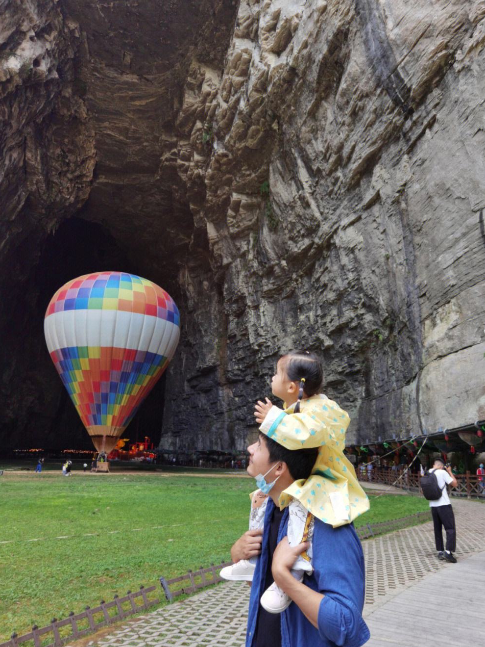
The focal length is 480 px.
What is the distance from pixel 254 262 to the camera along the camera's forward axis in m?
41.0

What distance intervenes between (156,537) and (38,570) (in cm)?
329

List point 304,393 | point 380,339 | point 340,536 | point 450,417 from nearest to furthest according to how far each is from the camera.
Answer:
point 340,536 < point 304,393 < point 450,417 < point 380,339

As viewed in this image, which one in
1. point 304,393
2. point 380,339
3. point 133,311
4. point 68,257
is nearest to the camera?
point 304,393

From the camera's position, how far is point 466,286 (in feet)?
67.0

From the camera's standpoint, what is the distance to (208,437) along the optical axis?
49.4 meters

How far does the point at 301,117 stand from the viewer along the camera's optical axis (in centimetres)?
3152

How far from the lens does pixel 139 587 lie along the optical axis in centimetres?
678

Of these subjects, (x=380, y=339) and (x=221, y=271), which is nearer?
(x=380, y=339)

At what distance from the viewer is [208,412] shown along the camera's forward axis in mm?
50205

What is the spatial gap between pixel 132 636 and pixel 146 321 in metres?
29.0

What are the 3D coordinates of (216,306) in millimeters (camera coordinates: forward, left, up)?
(50609, 2724, 1772)

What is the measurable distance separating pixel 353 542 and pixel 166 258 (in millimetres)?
56679

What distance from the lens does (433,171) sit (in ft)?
73.4

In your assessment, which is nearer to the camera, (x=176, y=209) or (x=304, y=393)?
(x=304, y=393)

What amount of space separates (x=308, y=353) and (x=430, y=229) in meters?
22.3

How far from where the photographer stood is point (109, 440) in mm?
32242

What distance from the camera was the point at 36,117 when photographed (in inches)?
1487

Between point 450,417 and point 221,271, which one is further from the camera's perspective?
point 221,271

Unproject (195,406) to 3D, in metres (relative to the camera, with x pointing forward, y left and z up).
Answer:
(52.69, 5.15, -9.12)

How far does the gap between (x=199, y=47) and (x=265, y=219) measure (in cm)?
1529

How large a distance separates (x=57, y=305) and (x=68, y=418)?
39.8m

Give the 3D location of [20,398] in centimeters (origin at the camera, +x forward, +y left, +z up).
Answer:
(5878, 2723, -912)
